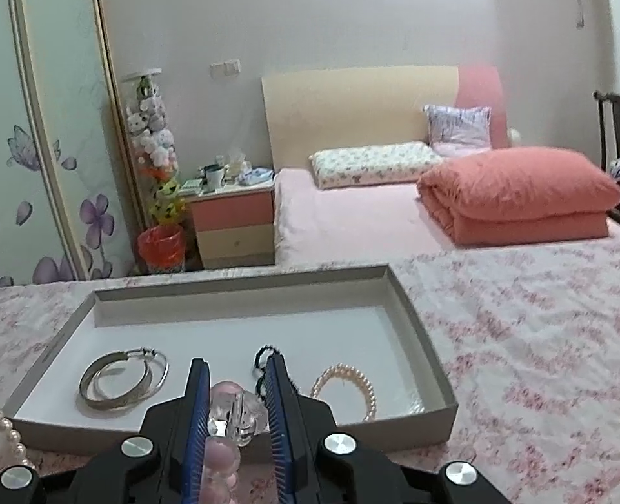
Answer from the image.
> Which is the more distant of point (67, 89) and point (186, 158)?
a) point (186, 158)
b) point (67, 89)
a
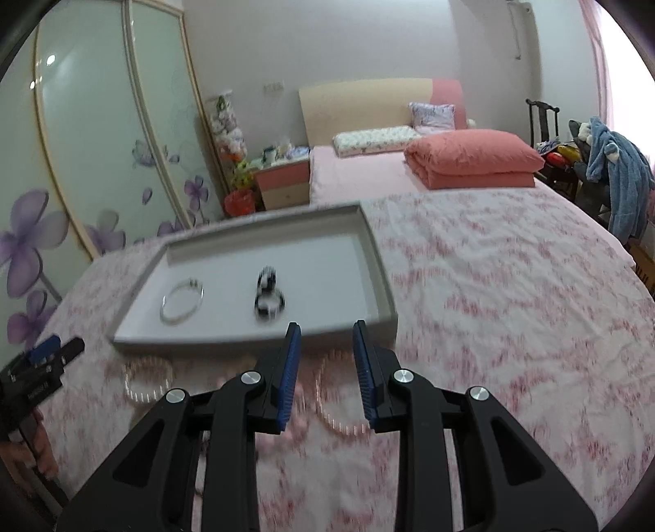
> Which is the more distant of point (385, 285) and point (429, 190)?
a) point (429, 190)
b) point (385, 285)
a
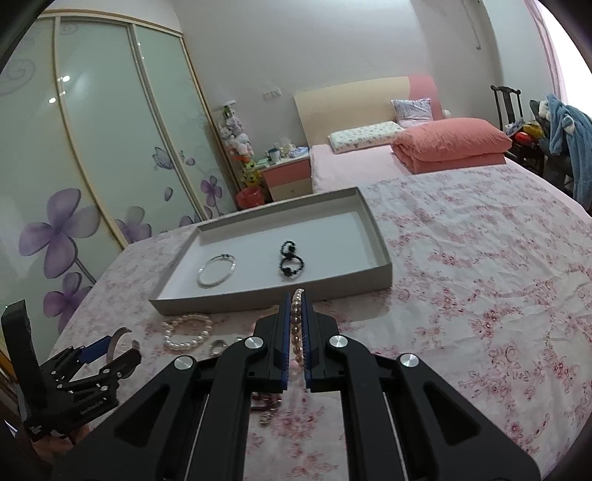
> Which is the more distant of point (155, 164) and point (427, 161)?
a) point (155, 164)
b) point (427, 161)
a
